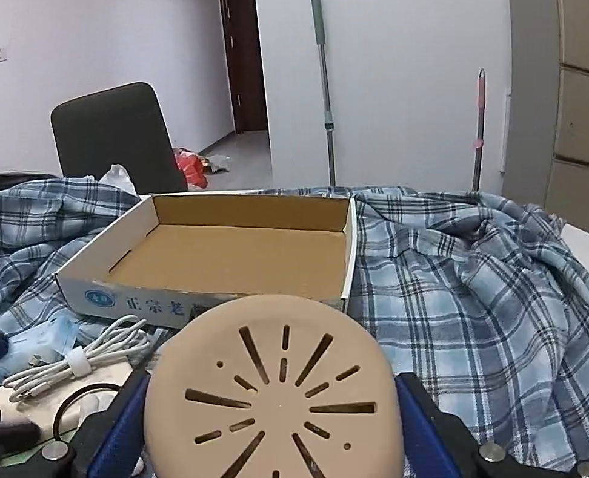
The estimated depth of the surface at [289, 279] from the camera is 328 mm.
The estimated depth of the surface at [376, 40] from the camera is 1199 mm.
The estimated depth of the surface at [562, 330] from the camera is 208 mm.
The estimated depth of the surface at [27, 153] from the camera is 1556 mm.
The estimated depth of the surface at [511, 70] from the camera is 1111 mm.
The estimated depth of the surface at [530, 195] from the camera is 1001 mm.
